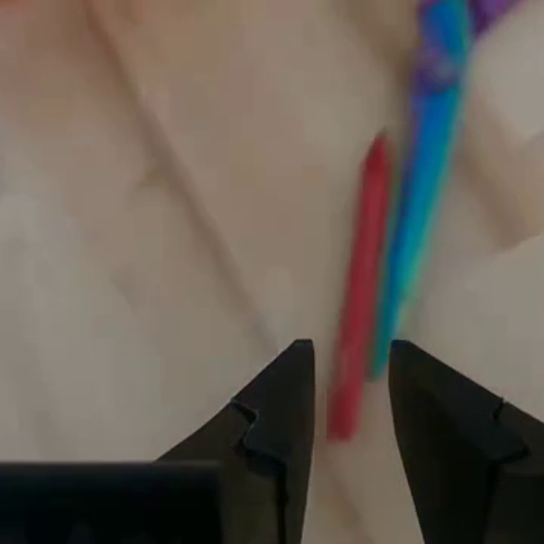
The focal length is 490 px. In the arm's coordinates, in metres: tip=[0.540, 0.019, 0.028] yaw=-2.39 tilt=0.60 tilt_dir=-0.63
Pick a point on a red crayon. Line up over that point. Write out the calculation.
Red crayon: at (354, 284)
Where the gripper would land: (359, 364)
Gap right in the picture ≈ -0.001 m
Gap up in the picture ≈ 0.022 m
Picture right, in the arm's axes = (cos(yaw), sin(yaw)) = (cos(-2.39), sin(-2.39)) = (-0.731, -0.683)
Picture up, in the arm's axes = (-sin(yaw), cos(yaw)) = (0.683, -0.731)
Move = gap right · picture right + gap up · picture up = -0.001 · (-0.731, -0.683) + 0.022 · (0.683, -0.731) = (0.016, -0.015) m
Goal = tip + move = (0.540, 0.019) + (0.016, -0.015) = (0.556, 0.004) m
Length of the move = √(0.016² + (-0.015)²) = 0.022 m
Already lined up (within 0.02 m)? 0.022 ≥ 0.02, so no
